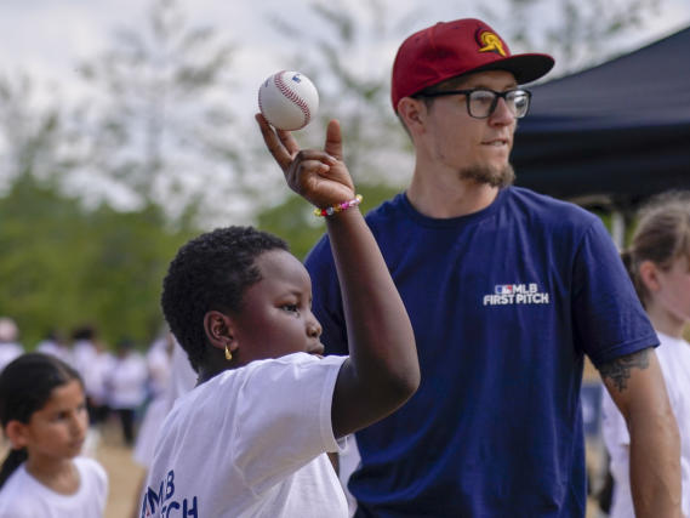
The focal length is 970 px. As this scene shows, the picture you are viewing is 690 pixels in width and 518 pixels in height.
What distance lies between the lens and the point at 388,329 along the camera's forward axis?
186 cm

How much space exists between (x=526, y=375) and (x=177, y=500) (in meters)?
1.12

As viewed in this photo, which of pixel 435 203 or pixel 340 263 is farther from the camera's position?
pixel 435 203

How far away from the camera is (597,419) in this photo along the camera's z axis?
809 cm

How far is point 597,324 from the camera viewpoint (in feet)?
9.38

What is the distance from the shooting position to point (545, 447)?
2.80 metres

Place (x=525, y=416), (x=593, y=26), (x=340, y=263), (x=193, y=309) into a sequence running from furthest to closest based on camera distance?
(x=593, y=26), (x=525, y=416), (x=193, y=309), (x=340, y=263)

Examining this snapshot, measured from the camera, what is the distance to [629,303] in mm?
2862

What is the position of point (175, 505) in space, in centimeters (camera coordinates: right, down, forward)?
(-39, 57, 224)

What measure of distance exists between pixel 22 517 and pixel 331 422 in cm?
278

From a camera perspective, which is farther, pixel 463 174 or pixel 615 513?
pixel 615 513

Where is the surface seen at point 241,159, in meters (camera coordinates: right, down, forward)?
(-2.53, -2.44, 23.93)

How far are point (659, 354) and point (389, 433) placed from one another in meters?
1.52

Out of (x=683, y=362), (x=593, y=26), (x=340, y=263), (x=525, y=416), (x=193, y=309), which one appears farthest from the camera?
(x=593, y=26)

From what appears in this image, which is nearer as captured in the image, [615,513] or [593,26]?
[615,513]

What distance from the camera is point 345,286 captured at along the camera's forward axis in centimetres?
191

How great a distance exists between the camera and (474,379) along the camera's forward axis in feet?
9.40

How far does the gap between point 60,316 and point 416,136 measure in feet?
90.6

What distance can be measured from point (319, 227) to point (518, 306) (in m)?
20.0

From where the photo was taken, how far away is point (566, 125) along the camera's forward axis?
4.72 m

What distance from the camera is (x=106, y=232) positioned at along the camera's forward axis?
92.2 ft

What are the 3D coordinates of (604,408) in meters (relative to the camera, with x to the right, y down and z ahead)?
(1.14, 0.66, 4.29)

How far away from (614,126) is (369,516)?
2.41 meters
